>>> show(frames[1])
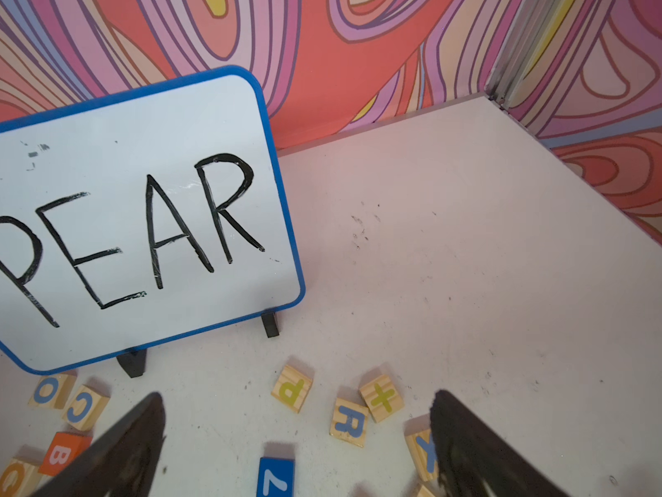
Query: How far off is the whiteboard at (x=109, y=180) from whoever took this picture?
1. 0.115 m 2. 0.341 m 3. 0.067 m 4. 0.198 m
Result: 4
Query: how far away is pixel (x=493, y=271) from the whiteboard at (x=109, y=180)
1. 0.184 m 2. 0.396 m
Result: 2
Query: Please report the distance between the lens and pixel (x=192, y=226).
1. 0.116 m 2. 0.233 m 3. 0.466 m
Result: 2
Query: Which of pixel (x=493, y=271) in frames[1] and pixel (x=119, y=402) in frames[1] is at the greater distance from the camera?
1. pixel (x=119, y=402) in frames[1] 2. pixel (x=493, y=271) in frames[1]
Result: 2
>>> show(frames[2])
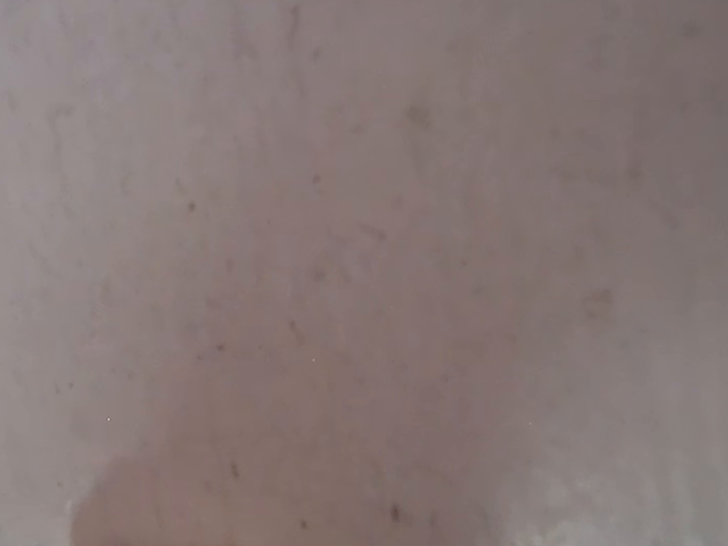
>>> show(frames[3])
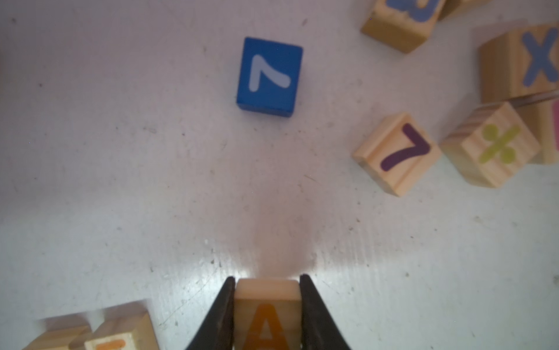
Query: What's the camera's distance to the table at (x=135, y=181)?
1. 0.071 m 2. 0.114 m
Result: 2
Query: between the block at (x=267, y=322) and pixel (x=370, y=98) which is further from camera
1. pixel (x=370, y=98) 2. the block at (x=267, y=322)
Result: 1
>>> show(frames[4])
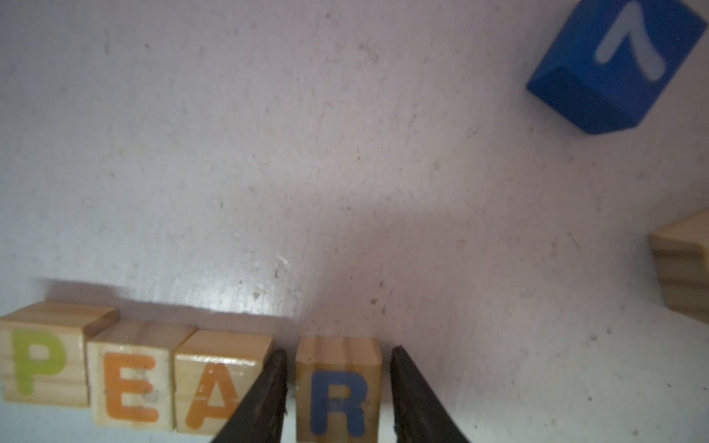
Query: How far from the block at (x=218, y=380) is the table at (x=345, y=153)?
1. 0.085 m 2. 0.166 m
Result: 1
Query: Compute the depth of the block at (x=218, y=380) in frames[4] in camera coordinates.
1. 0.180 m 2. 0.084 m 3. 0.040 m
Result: 2
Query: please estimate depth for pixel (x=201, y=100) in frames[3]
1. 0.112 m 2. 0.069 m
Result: 1
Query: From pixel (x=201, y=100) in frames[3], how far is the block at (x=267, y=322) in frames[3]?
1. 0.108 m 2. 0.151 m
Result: 1
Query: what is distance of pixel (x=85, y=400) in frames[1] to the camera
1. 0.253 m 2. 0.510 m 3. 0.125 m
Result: 1
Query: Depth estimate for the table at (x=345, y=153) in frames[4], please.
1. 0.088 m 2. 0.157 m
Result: 1
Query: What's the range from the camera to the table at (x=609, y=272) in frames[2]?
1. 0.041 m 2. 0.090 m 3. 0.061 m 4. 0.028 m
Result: 2
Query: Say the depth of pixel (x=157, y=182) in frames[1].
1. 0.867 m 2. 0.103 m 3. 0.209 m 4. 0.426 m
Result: 3
